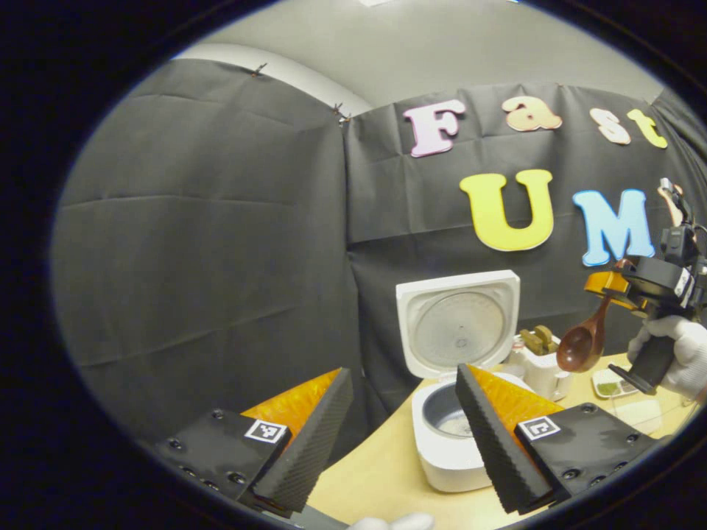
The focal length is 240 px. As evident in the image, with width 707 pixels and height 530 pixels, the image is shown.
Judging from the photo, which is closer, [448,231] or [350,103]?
[448,231]

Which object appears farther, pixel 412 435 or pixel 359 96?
pixel 359 96

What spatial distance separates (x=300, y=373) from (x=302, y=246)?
53.5cm

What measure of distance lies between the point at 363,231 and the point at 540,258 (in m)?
0.739

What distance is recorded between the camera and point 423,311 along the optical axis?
0.441 meters

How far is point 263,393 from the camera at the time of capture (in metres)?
0.632

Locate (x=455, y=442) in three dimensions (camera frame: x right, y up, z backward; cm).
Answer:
(15.2, -35.0, -26.5)

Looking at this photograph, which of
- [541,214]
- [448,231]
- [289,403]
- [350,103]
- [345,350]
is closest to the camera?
[289,403]

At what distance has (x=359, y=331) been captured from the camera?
1040mm

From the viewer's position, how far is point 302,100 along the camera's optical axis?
906 mm

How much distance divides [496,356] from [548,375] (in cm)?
16.6

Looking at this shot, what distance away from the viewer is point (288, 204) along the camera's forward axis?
0.849 metres

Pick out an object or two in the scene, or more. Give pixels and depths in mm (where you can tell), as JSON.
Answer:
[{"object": "white rice cooker", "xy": [448, 442], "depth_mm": 270}, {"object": "white chopstick holder", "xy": [543, 368], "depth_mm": 367}, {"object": "wooden spoon", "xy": [582, 344]}]

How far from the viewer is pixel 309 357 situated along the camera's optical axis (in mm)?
811

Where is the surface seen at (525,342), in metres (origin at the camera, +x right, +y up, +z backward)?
(0.481, -0.260, -0.507)

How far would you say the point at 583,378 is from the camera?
0.357 m

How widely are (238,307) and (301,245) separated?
35.8 centimetres

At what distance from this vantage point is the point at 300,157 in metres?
0.911
